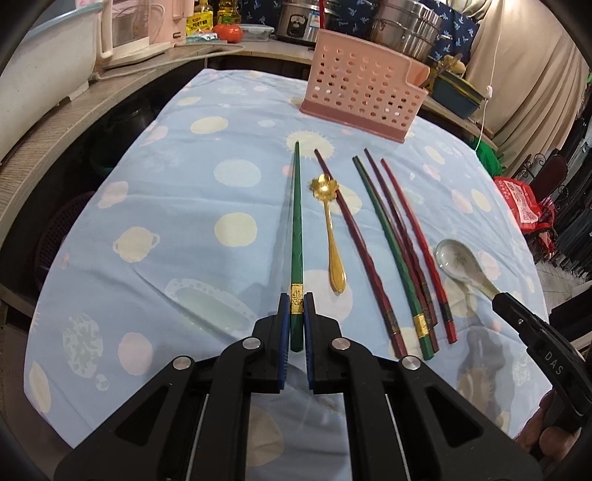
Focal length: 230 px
Which has more distance from the camera: the pink basket near (x=360, y=95) or point (x=160, y=240)?

pink basket near (x=360, y=95)

The blue cloth near (x=165, y=229) and point (x=461, y=207): which one is nearer to the camera?

blue cloth near (x=165, y=229)

distance from camera to point (x=423, y=201) in inches?

10.0

